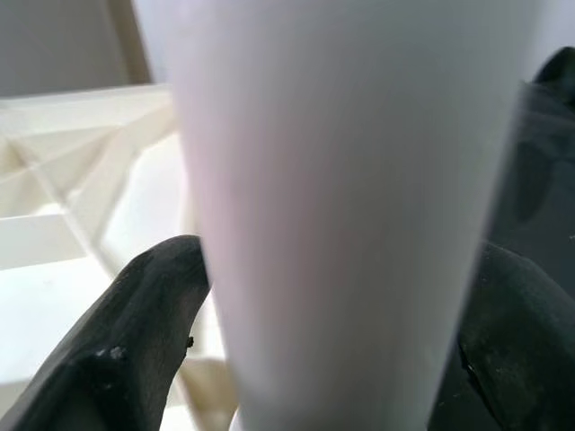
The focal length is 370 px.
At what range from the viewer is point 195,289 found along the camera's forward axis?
2.82 inches

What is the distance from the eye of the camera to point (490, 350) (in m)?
0.065

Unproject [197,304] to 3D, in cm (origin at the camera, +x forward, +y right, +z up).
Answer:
(7.5, -1.9, -2.0)

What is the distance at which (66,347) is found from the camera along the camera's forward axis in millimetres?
58

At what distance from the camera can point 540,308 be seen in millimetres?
60

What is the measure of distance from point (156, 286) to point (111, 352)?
1.4 cm

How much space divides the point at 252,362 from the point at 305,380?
0.012 meters

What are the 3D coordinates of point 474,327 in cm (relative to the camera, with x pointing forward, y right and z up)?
(6.5, 3.4, -2.1)

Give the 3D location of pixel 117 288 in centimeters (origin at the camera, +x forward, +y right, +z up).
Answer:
(6.8, -3.2, -1.5)

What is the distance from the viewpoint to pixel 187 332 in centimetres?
7.4

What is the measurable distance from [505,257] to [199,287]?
0.189 ft

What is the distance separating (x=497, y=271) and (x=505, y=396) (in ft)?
0.081

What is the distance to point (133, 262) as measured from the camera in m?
0.081

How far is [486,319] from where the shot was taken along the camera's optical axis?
64 millimetres

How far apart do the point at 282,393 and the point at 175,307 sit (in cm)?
2.5

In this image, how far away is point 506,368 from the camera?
6.6cm

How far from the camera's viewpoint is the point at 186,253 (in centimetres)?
7.5
